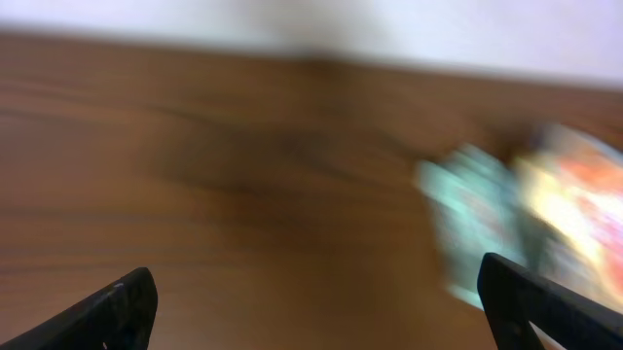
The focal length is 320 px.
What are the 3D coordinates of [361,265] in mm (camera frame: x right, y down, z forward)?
(38, 67, 229)

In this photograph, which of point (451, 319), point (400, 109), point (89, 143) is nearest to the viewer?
point (89, 143)

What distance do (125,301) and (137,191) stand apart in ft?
0.467

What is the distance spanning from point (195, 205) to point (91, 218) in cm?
6.0

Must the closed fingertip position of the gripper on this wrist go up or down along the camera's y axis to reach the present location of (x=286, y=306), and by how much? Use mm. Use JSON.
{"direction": "down", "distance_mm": 53}

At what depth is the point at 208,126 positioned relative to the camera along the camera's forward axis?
0.224 m

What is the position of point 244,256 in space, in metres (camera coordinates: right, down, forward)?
(-0.042, 0.055, 0.208)

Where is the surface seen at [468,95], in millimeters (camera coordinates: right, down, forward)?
(156, -76, 306)

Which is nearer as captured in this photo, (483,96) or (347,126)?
(347,126)

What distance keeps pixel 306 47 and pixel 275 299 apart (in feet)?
0.647

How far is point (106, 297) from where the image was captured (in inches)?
2.74

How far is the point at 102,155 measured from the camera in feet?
0.653

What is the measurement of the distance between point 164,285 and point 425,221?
0.195 metres

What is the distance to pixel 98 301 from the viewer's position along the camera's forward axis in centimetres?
6.8

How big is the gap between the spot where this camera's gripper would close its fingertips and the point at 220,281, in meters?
0.124

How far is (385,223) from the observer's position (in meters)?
0.244

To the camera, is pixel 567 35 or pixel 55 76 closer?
pixel 55 76

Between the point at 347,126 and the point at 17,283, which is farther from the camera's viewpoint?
the point at 347,126

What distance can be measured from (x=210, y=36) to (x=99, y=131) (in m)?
0.103

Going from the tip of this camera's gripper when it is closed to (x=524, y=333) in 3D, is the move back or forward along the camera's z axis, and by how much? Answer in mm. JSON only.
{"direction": "back", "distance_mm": 20}

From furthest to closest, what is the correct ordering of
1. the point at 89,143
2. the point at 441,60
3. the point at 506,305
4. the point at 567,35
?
the point at 567,35
the point at 441,60
the point at 89,143
the point at 506,305

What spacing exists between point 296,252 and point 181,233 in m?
0.076

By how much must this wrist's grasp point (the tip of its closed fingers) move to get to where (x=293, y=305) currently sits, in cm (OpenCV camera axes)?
(-1.0, 5.3, 11.4)

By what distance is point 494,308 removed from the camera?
0.082 meters

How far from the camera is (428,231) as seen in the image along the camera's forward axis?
253mm

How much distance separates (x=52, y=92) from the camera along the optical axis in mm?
200

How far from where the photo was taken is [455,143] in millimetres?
285
